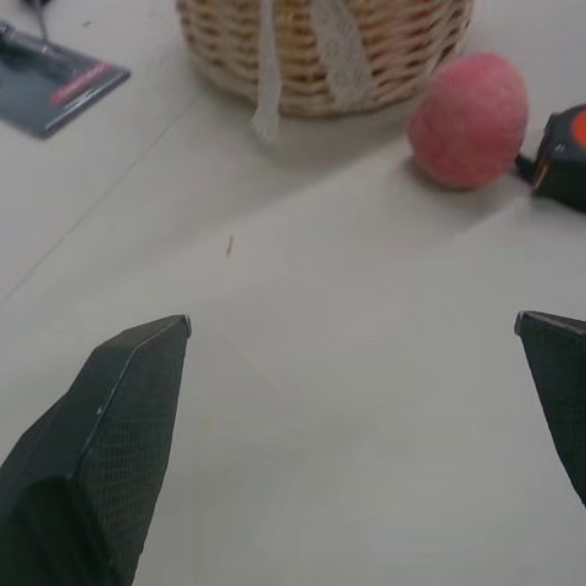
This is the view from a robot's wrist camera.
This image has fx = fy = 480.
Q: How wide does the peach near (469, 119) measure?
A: about 5.7 centimeters
